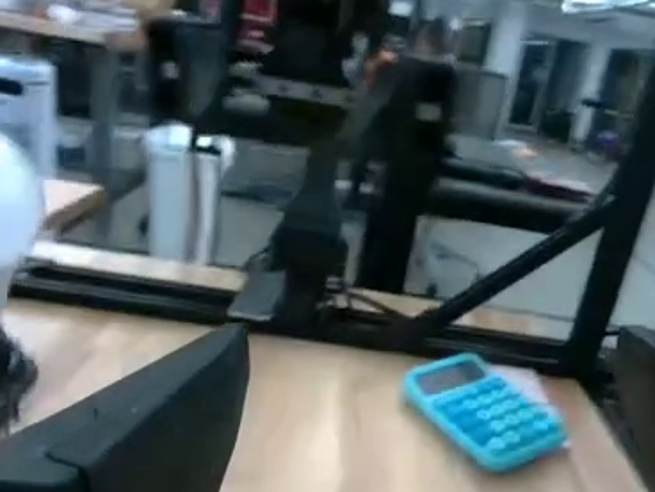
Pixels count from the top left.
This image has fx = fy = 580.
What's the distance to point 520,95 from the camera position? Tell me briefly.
Around 192.5 in.

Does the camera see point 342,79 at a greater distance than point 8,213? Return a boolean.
true

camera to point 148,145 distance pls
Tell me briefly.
Somewhere near 97.7 in.

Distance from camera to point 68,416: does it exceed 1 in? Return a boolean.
true

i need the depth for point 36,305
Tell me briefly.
About 27.6 in from the camera.

